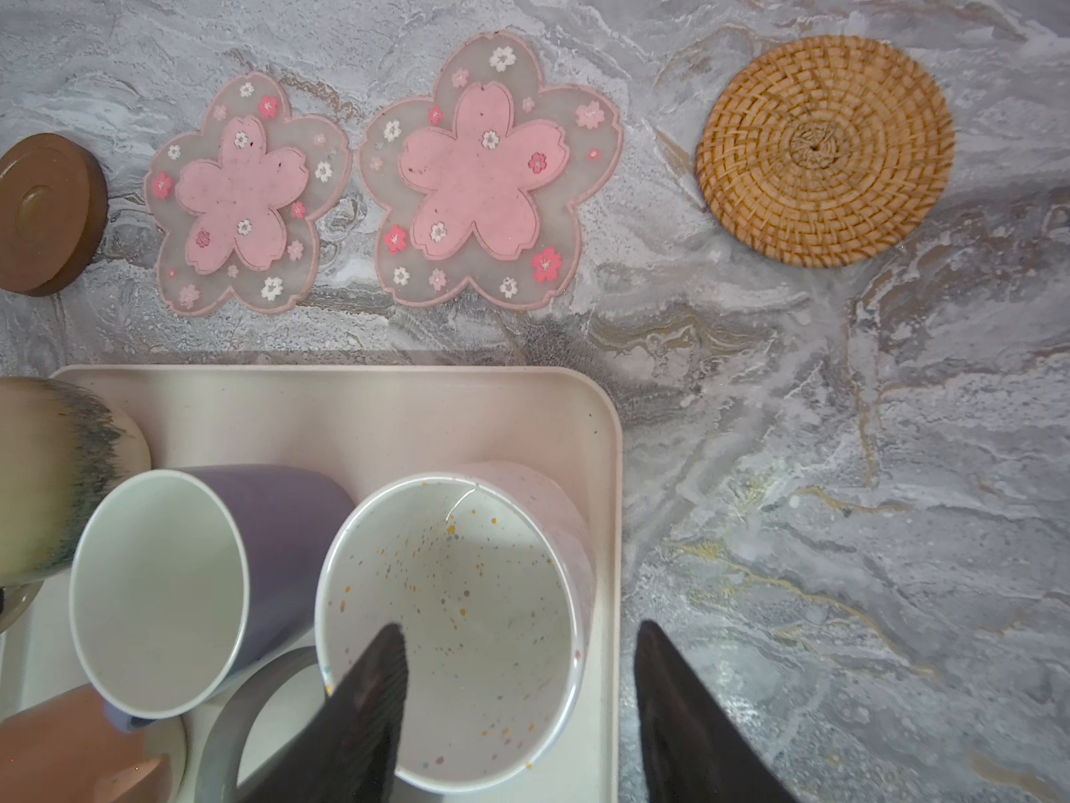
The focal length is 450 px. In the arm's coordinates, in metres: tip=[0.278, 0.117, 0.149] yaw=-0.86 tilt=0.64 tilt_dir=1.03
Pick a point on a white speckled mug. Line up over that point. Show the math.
White speckled mug: pixel (461, 611)
Where the gripper would land: (573, 538)
Gap right in the picture ~ -0.054 m
Gap up in the picture ~ -0.032 m
Picture right, in the arm's axes = (cos(yaw), sin(yaw)) = (cos(-0.86), sin(-0.86)) = (0.652, -0.758)
Picture up, in the arm's axes = (-sin(yaw), cos(yaw)) = (0.758, 0.652)
Move = gap right * picture right + gap up * picture up = -0.054 * (0.652, -0.758) + (-0.032) * (0.758, 0.652) = (-0.059, 0.020) m
Target = tip + move = (0.278, 0.117) + (-0.059, 0.020) = (0.219, 0.137) m
Distance to move = sqrt((-0.059)**2 + 0.020**2) = 0.062 m
Lined up to begin with (within 0.02 m)? 0.062 >= 0.02, so no
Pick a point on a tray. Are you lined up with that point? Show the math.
Tray: pixel (358, 379)
Where the gripper would land: (573, 538)
Gap right in the picture ~ -0.119 m
Gap up in the picture ~ 0.079 m
Picture right, in the arm's axes = (cos(yaw), sin(yaw)) = (cos(-0.86), sin(-0.86)) = (0.652, -0.758)
Picture up, in the arm's axes = (-sin(yaw), cos(yaw)) = (0.758, 0.652)
Move = gap right * picture right + gap up * picture up = -0.119 * (0.652, -0.758) + 0.079 * (0.758, 0.652) = (-0.018, 0.142) m
Target = tip + move = (0.278, 0.117) + (-0.018, 0.142) = (0.260, 0.259) m
Distance to move = sqrt((-0.018)**2 + 0.142**2) = 0.143 m
Lined up (within 0.02 m)? 0.143 >= 0.02, so no
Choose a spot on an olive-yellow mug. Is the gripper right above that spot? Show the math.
Olive-yellow mug: pixel (10, 487)
Where the gripper would land: (573, 538)
Gap right in the picture ~ -0.244 m
Gap up in the picture ~ 0.025 m
Picture right, in the arm's axes = (cos(yaw), sin(yaw)) = (cos(-0.86), sin(-0.86)) = (0.652, -0.758)
Picture up, in the arm's axes = (-sin(yaw), cos(yaw)) = (0.758, 0.652)
Move = gap right * picture right + gap up * picture up = -0.244 * (0.652, -0.758) + 0.025 * (0.758, 0.652) = (-0.140, 0.201) m
Target = tip + move = (0.278, 0.117) + (-0.140, 0.201) = (0.138, 0.318) m
Distance to move = sqrt((-0.140)**2 + 0.201**2) = 0.245 m
Lined up (within 0.02 m)? 0.245 >= 0.02, so no
